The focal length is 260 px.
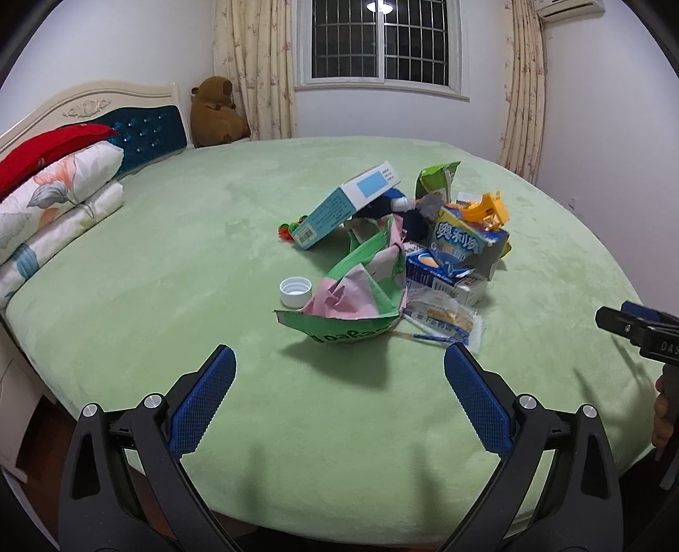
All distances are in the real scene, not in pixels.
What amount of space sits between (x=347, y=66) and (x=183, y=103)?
1.508 meters

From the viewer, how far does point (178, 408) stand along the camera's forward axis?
0.207 ft

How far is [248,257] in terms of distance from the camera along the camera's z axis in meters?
0.335

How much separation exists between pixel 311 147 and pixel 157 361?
3.752ft

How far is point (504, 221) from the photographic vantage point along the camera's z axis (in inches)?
8.19

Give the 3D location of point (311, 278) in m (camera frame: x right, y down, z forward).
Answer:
(-0.035, 0.002, 0.292)

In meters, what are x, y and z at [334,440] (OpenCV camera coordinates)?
(-0.005, 0.106, 0.147)

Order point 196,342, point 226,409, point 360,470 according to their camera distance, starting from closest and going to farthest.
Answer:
point 360,470 → point 226,409 → point 196,342

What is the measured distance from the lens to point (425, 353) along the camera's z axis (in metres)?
0.202

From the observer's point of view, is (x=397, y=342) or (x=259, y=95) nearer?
(x=397, y=342)

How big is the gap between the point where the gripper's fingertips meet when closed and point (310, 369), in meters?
0.077

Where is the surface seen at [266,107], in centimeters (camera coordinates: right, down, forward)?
(-66.2, -146.9, 186.6)

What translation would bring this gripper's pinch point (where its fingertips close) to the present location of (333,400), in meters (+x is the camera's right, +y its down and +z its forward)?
(-0.006, 0.053, 0.041)

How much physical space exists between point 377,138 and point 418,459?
1583mm

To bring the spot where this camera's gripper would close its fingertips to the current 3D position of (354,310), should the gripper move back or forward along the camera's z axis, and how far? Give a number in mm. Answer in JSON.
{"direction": "forward", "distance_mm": 35}

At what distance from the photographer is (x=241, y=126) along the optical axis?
1893 millimetres

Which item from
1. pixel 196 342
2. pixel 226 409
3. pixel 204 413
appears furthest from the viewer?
pixel 196 342

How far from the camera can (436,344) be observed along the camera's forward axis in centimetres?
20.9

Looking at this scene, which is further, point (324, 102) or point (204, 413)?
point (324, 102)

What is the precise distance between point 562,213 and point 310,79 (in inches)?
90.19

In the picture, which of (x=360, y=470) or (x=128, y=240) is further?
(x=128, y=240)

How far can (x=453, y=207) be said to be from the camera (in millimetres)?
265

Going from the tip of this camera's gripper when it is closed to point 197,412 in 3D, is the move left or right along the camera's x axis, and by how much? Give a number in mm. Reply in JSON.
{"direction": "left", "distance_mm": 49}

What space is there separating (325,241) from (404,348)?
202 millimetres

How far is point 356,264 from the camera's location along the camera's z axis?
18.7cm

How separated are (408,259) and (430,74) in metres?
2.572

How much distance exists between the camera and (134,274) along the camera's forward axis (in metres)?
0.310
